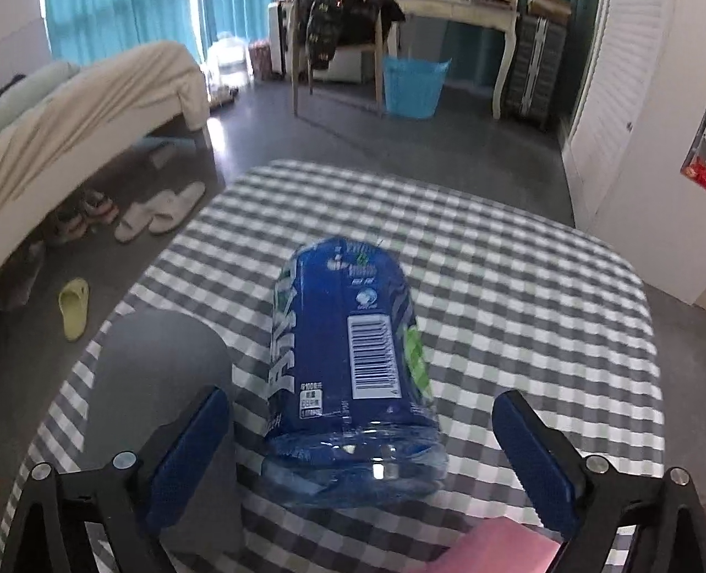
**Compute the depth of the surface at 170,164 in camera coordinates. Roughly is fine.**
1.4 m

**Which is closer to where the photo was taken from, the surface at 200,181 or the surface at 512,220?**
the surface at 512,220

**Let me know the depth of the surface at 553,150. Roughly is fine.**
1.5 m

